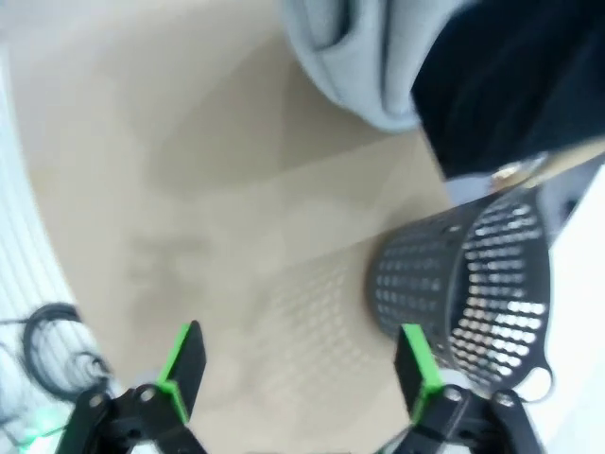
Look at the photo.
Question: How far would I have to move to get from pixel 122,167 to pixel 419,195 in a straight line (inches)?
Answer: Approx. 17.8 inches.

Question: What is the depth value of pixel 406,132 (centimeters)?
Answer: Approx. 54.8 centimeters.

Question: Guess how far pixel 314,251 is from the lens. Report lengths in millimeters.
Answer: Approx. 472 millimeters.

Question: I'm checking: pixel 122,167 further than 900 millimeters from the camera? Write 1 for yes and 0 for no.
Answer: 0

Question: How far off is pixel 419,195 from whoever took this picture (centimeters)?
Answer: Approx. 55.1 centimeters.

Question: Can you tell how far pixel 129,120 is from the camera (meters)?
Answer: Approx. 0.381 meters.

